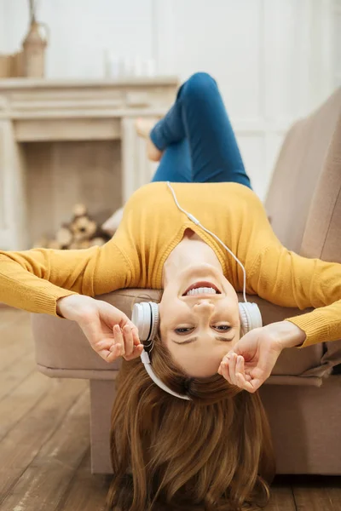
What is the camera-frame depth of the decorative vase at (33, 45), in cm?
375.8
